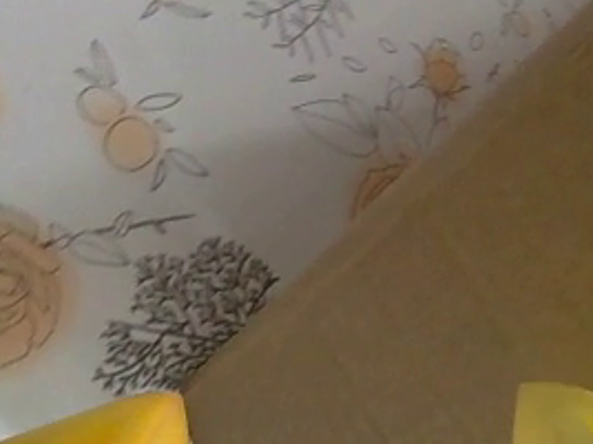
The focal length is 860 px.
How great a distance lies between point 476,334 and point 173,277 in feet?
0.245

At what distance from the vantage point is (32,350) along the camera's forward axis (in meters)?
0.159

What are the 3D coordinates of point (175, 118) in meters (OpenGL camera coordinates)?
(-0.026, 0.023, -0.190)

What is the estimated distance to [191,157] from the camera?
189 mm

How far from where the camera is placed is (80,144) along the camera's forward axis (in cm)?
17.5

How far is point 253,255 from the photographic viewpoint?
0.192 m

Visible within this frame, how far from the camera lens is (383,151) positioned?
8.80 inches

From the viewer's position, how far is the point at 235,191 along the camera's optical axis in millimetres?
194

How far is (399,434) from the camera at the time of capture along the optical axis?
5.53 inches

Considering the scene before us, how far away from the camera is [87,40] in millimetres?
182

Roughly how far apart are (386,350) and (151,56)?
0.092 meters

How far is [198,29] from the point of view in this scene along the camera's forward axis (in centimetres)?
20.0

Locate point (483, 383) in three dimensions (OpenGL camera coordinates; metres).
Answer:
(0.027, -0.023, -0.128)

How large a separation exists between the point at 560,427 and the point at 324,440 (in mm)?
74

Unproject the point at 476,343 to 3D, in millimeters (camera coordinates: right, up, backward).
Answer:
(26, -17, -125)

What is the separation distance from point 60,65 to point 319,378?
84mm

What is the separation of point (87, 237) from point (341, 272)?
0.061 meters

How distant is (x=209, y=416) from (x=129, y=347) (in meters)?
0.020
